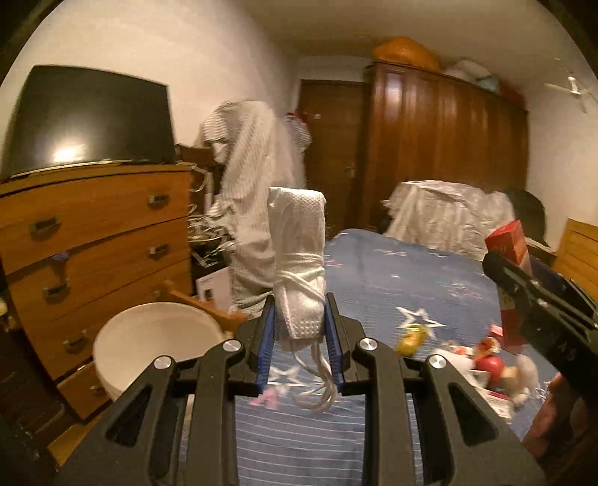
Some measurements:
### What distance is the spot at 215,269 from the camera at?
about 40.8 inches

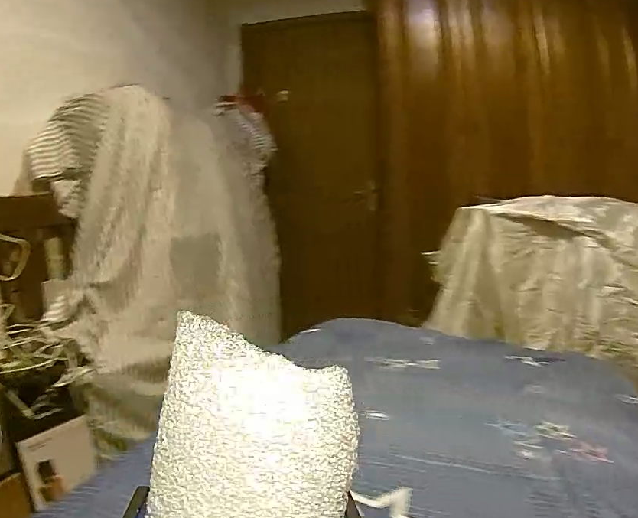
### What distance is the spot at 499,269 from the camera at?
about 66.7 inches

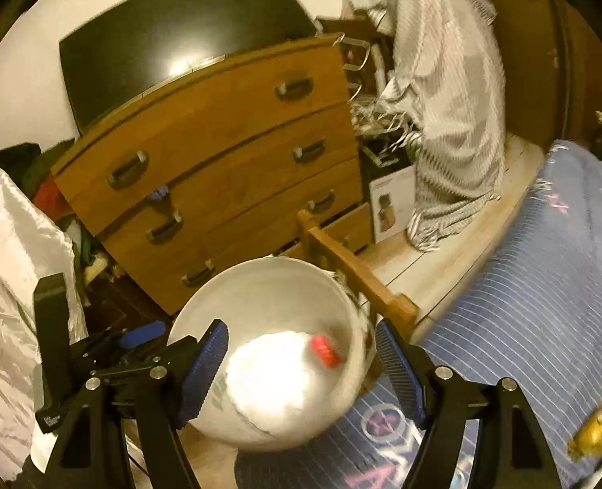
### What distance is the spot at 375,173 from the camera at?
about 36.0 inches

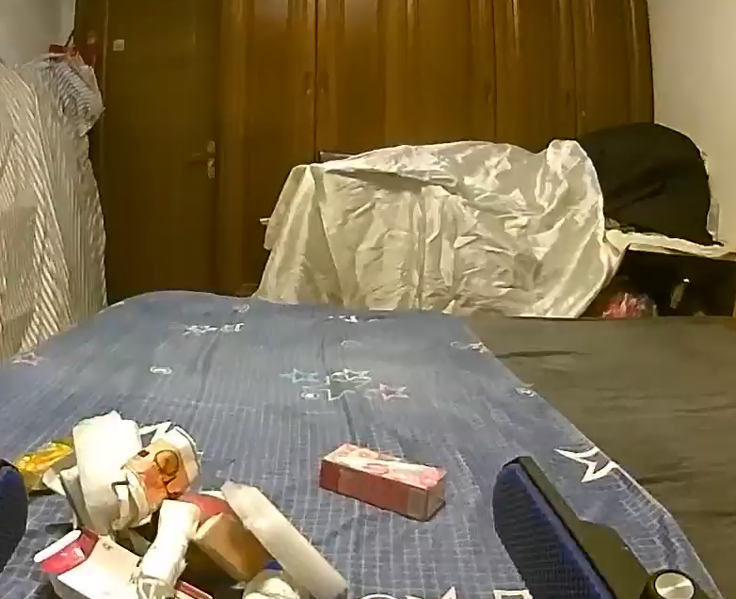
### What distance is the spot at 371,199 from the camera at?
about 73.1 inches

